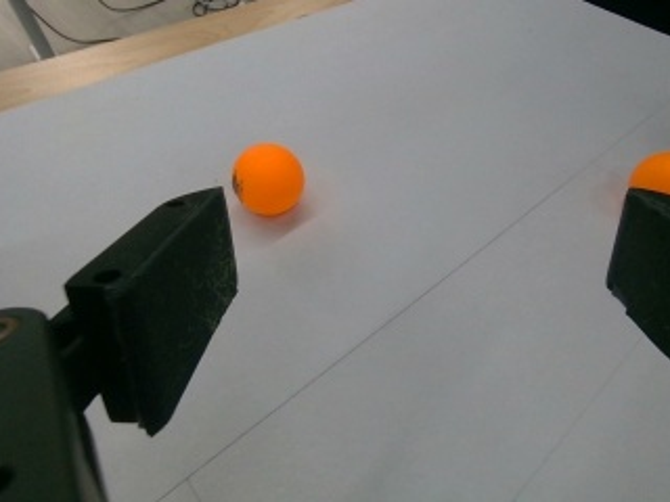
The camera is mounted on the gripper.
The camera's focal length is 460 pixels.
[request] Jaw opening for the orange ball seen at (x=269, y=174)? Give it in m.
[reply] 0.037
